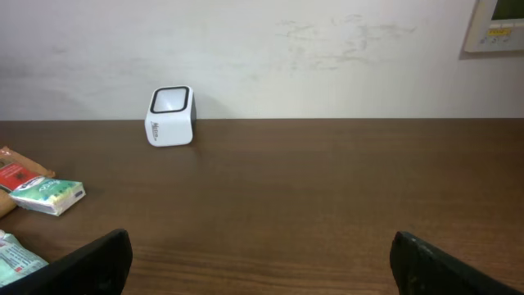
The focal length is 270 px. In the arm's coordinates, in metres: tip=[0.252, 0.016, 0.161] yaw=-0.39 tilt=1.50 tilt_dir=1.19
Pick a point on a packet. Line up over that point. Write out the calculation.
Packet: pixel (20, 262)
Spot straight below the gripper: below the image
Offset right in the image ~ -0.255 m
Offset up in the image ~ 0.113 m
Image right, in the arm's axes = (cos(yaw), sin(yaw)) = (cos(-0.39), sin(-0.39)) = (0.925, -0.380)
Image up, in the arm's axes = (-sin(yaw), cos(yaw)) = (0.380, 0.925)
Move = offset right * image right + offset up * image up = -0.255 * (0.925, -0.380) + 0.113 * (0.380, 0.925) = (-0.193, 0.201) m
New position = tip + move = (0.252, 0.016) + (-0.193, 0.201) = (0.059, 0.217) m
Length of the move = sqrt((-0.193)**2 + 0.201**2) = 0.279 m
Lined up to begin with (within 0.02 m)? 0.279 >= 0.02, so no
